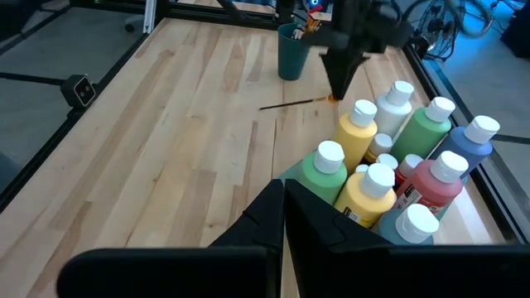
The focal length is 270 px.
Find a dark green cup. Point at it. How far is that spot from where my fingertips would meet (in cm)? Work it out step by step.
Where the fingertips would meet: pixel (290, 192), depth ≈ 10.9 cm
Dark green cup: pixel (293, 48), depth ≈ 56.3 cm
Forward = object depth − fingertip depth = 56.3 − 10.9 = 45.4 cm
Right of the fingertips ≈ 5.1 cm
Down from the fingertips ≈ -22.4 cm
Straight-line distance = √(forward² + right² + down²) = √(45.4² + 5.1² + (-22.4)²) = 50.9 cm
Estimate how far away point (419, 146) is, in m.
0.365
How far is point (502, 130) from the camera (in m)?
1.941
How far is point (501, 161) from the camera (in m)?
1.717
